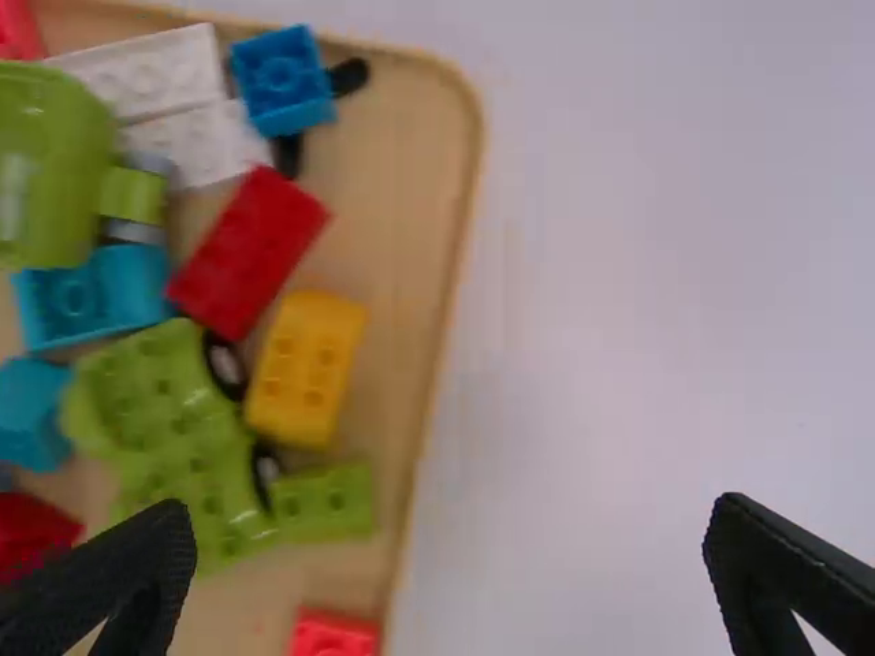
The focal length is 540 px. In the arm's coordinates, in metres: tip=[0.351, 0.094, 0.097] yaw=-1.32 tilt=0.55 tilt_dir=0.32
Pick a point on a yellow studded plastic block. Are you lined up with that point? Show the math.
Yellow studded plastic block: at (308, 351)
Spot straight below the gripper: (464, 445)
Error right in the image: about -0.058 m
Error up in the image: about 0.038 m
Image right, in the arm's axes = (cos(yaw), sin(yaw)) = (cos(-1.32), sin(-1.32)) = (0.248, -0.969)
Image up, in the arm's axes = (-sin(yaw), cos(yaw)) = (0.969, 0.248)
Move = error right * image right + error up * image up = -0.058 * (0.248, -0.969) + 0.038 * (0.969, 0.248) = (0.022, 0.066) m
Goal = tip + move = (0.351, 0.094) + (0.022, 0.066) = (0.373, 0.160) m
Length of the move = sqrt(0.022^2 + 0.066^2) = 0.070 m
Lined up (within 0.02 m)? 0.070 >= 0.02, so no
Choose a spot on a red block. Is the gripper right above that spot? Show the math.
Red block: at (268, 226)
Spot straight below the gripper: (464, 445)
Error right in the image: about -0.075 m
Error up in the image: about 0.086 m
Image right, in the arm's axes = (cos(yaw), sin(yaw)) = (cos(-1.32), sin(-1.32)) = (0.248, -0.969)
Image up, in the arm's axes = (-sin(yaw), cos(yaw)) = (0.969, 0.248)
Move = error right * image right + error up * image up = -0.075 * (0.248, -0.969) + 0.086 * (0.969, 0.248) = (0.065, 0.094) m
Goal = tip + move = (0.351, 0.094) + (0.065, 0.094) = (0.416, 0.188) m
Length of the move = sqrt(0.065^2 + 0.094^2) = 0.114 m
Lined up (within 0.02 m)? 0.114 >= 0.02, so no
